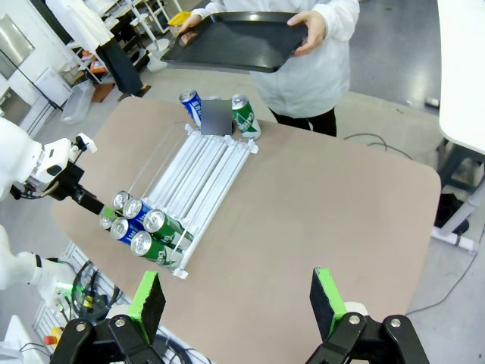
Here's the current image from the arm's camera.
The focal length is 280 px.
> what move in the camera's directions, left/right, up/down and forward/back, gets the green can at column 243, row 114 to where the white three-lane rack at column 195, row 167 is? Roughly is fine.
130 mm to the left, 120 mm down, 100 mm forward
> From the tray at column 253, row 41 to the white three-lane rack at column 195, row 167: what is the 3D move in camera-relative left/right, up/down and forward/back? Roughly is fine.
155 mm to the left, 308 mm down, 124 mm forward
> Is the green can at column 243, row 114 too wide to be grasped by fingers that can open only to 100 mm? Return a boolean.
false
